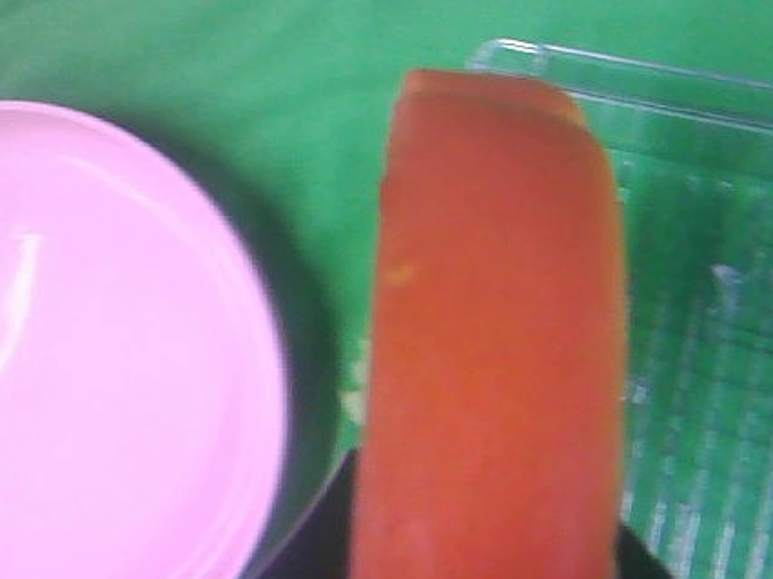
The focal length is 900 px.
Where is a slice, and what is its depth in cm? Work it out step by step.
Position in the image: (489, 467)
Edges: (369, 406), (619, 422)
Size in the image = √((619 - 369)² + (422 - 406)²) = 251 px
True size ≈ 1.9 cm
Depth = focal length × true size / size in the image = 900 × 1.9 / 251 = 6.8 cm
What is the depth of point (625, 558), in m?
0.090
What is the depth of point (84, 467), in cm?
32.7
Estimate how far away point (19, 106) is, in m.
0.314
